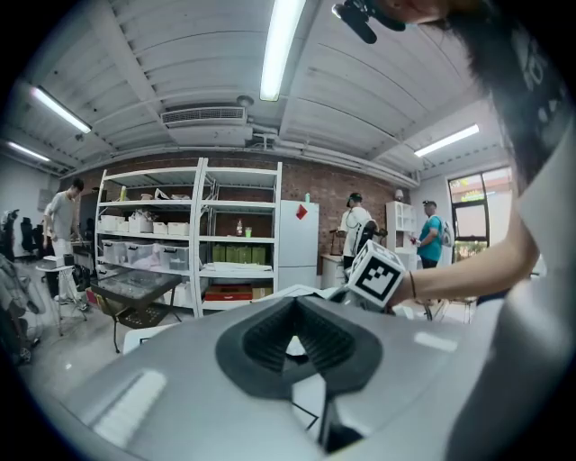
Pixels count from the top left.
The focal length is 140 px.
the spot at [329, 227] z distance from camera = 2575 millimeters.
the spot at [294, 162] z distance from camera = 2469 millimeters.
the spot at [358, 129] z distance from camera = 1931 millimeters.
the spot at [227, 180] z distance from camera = 1909 millimeters.
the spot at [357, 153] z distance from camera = 2680 millimeters.
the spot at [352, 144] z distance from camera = 2390 millimeters.
